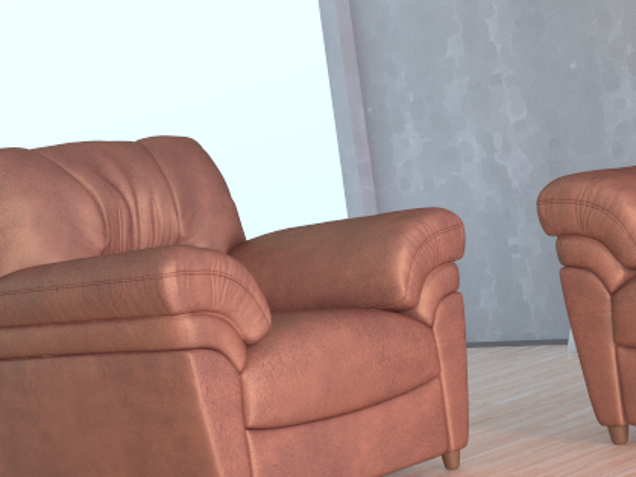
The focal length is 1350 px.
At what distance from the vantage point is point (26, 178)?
322cm

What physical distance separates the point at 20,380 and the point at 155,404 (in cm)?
48

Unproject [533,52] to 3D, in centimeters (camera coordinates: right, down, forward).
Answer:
(83, -72, 538)

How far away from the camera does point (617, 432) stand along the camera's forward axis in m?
3.26

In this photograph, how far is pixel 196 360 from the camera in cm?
264

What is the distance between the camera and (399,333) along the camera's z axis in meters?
3.05

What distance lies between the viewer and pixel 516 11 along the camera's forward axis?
5417 millimetres

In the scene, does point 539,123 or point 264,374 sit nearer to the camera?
point 264,374

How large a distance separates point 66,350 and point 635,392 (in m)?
1.32

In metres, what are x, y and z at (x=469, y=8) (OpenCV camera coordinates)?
(0.61, -0.93, 5.57)

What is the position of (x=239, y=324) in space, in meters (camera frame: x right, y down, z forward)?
(-0.16, 0.17, 2.73)

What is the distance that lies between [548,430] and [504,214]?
81.9 inches

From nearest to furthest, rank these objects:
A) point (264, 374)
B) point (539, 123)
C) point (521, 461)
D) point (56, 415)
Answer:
point (264, 374) → point (56, 415) → point (521, 461) → point (539, 123)

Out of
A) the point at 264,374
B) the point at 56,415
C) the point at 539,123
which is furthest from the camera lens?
the point at 539,123

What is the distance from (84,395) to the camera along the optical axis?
9.48 feet

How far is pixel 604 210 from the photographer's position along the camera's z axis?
318cm

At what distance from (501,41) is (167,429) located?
3171 millimetres

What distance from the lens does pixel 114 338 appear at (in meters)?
2.75

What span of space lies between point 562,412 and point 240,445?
4.63 ft

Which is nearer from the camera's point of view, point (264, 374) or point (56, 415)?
point (264, 374)

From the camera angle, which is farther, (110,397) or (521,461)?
(521,461)

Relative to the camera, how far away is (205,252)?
2678mm

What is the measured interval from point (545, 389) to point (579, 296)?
1.08 metres
